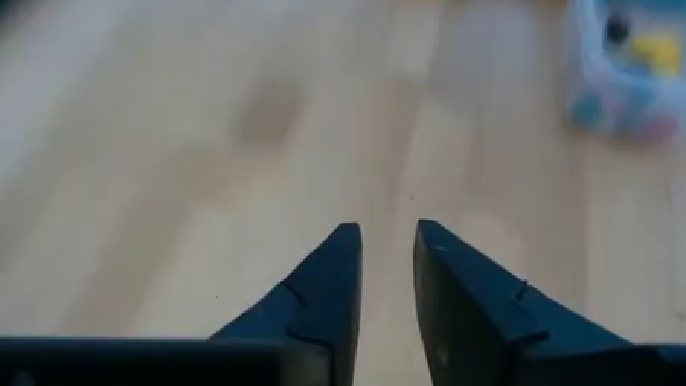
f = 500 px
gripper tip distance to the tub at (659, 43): 16.8 inches
